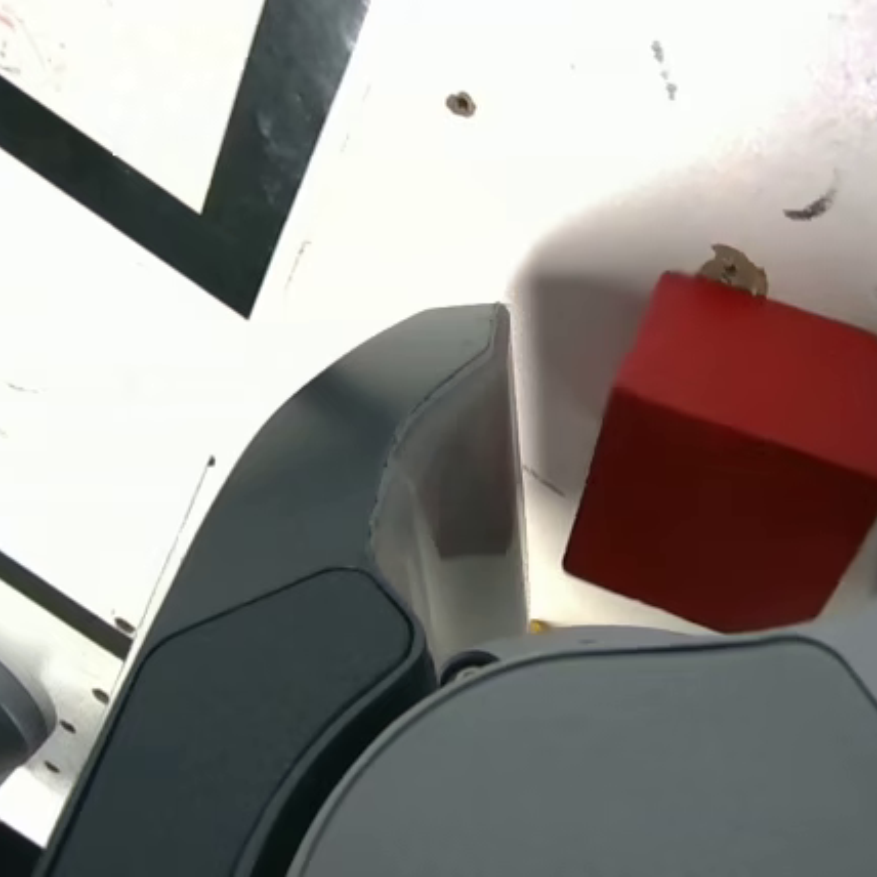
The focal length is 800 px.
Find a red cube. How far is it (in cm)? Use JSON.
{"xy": [730, 457], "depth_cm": 10.7}
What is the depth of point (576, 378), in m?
0.160
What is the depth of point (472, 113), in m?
0.138
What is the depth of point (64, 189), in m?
0.182
